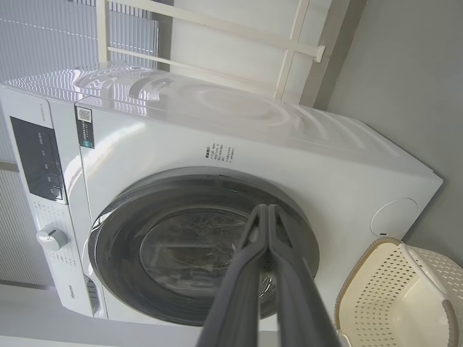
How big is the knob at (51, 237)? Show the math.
Actual span ≈ 5.1 cm
Edge pixels: (44, 227), (59, 249)
Span in pixels = √((59 − 44)² + (249 − 227)²) = 27 px
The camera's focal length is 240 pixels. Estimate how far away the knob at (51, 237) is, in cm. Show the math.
Depth = focal length × actual span ÷ span in pixels = 240 × 5.1 ÷ 27 = 45.3 cm
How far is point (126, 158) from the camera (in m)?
0.380
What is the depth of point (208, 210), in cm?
42.9
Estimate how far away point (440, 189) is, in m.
0.479
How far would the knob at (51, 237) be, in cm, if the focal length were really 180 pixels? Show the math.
Depth = focal length × actual span ÷ span in pixels = 180 × 5.1 ÷ 27 = 34.0 cm
